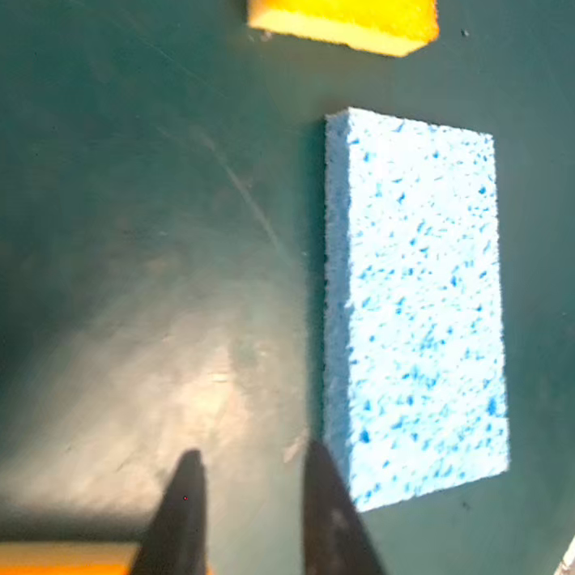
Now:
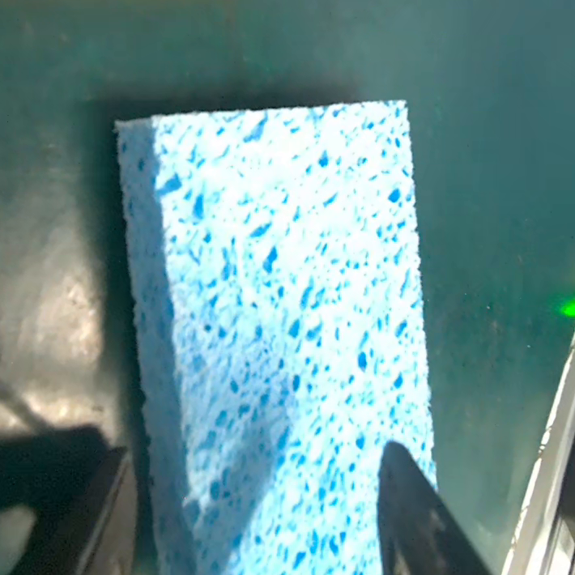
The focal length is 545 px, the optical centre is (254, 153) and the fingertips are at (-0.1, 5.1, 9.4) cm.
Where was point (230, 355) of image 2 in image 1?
[375, 237]
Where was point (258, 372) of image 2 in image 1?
[390, 254]
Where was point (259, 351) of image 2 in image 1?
[391, 243]
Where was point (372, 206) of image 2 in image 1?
[465, 191]
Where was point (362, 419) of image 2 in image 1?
[452, 315]
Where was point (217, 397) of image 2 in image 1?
[368, 255]
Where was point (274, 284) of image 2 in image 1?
[402, 212]
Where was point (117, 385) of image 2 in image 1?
[314, 247]
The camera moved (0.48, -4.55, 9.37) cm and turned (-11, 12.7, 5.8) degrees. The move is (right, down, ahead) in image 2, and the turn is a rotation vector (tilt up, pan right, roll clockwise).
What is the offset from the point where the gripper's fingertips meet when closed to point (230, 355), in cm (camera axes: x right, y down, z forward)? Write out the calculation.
In image 1: (375, 237)
Lens distortion: small
Without the rotation = (375, 237) rotated by (11, -12.7, -5.8) degrees = (254, 125)
Disparity in y = 125 - 355 = -230 px
Pixels from centre = 125 - 153 = -28 px
Depth = (focal length * move down - pixels from centre * move ahead) / disparity = (545 * (-4.55) - (-28) * 9.37) / (-230) = (-2479.75 - (-262.36)) / (-230) = -2217.39 / (-230) = 9.6 cm
Right of the camera ≈ -0.4 cm
Down from the camera ≈ 3.3 cm
Offset = (right, down, depth) - fingertips = (-0.4, 3.3, 9.6) - (-0.1, 5.1, 9.4) = (-0.3, -1.8, 0.2) cm
Is that point where the fingertips would close? maybe
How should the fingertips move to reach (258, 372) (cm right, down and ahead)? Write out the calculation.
In image 1: (390, 254)
Lens distortion: small
Without the rotation = (390, 254) rotated by (11, -12.7, -5.8) degrees = (269, 139)
Disparity in y = 139 - 372 = -233 px
Pixels from centre = 139 - 153 = -14 px
Depth = (focal length * move down - pixels from centre * move ahead) / disparity = (545 * (-4.55) - (-14) * 9.37) / (-233) = (-2479.75 - (-131.18)) / (-233) = -2348.57 / (-233) = 10.1 cm
Right of the camera ≈ 0.1 cm
Down from the camera ≈ 3.8 cm
Offset = (right, down, depth) - fingertips = (0.1, 3.8, 10.1) - (-0.1, 5.1, 9.4) = (0.2, -1.3, 0.7) cm
Is that point where the fingertips would close? maybe
